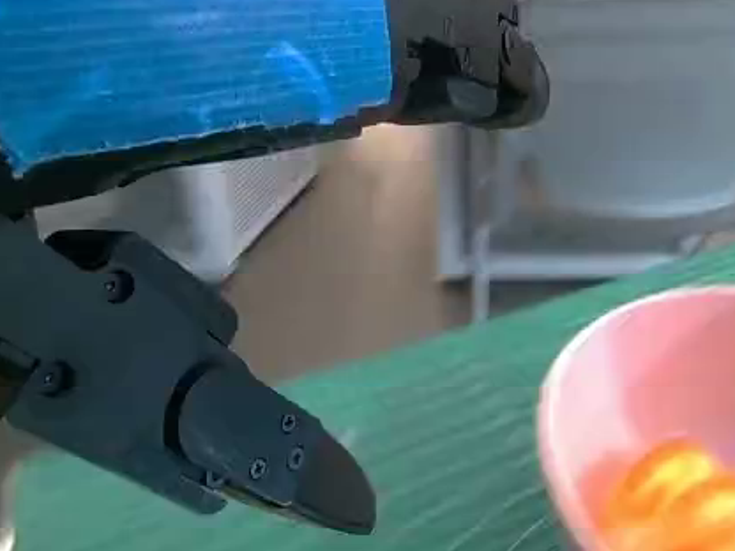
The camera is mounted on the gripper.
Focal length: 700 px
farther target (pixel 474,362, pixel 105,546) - pixel 474,362
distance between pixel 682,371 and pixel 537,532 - 3.9 inches
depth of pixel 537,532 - 12.9 inches
